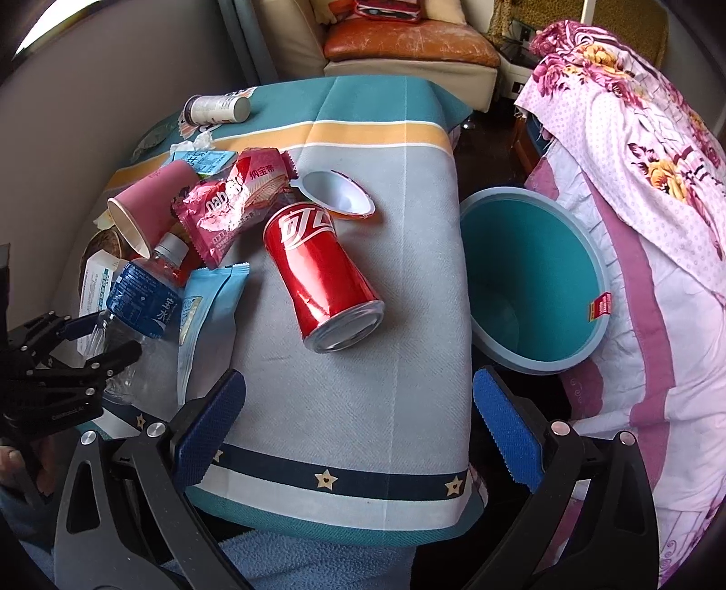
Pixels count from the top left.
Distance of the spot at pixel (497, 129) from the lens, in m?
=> 1.030 m
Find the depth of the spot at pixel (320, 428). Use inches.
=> 6.9 in
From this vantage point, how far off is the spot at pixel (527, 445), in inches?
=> 2.5 in
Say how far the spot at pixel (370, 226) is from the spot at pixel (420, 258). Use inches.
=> 2.1 in
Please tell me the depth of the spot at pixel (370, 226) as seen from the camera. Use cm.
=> 23.6 cm
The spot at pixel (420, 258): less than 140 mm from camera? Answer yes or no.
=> No
